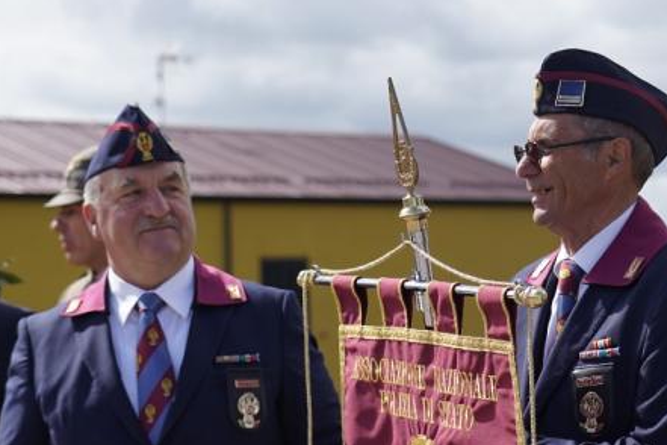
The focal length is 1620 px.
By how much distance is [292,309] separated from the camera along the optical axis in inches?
161

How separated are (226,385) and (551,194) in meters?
0.95

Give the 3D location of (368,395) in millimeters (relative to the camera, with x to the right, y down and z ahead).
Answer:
(80, 400, 3718)

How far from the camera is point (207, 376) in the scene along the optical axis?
3924mm

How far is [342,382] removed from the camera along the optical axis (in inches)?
153

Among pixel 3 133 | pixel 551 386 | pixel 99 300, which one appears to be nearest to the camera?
pixel 551 386

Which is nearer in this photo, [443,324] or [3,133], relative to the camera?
[443,324]

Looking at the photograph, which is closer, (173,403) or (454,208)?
(173,403)

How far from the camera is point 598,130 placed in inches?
139

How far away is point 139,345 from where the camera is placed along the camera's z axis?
3.99 metres

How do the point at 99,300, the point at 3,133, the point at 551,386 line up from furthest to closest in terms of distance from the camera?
1. the point at 3,133
2. the point at 99,300
3. the point at 551,386

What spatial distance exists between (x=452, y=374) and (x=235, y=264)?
67.7 ft

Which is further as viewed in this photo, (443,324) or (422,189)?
(422,189)

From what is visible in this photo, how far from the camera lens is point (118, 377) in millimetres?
3919

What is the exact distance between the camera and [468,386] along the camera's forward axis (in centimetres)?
338

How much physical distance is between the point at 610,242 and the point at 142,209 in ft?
3.86

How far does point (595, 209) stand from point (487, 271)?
71.3ft

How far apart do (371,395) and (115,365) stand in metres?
0.66

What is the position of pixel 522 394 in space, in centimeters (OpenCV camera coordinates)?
(40, 36, 340)

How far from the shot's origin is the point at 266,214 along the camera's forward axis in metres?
24.7

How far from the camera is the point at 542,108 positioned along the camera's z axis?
3.60 metres

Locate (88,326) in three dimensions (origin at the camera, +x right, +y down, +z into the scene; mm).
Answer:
(-610, 258, 4029)

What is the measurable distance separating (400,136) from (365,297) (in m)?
0.38
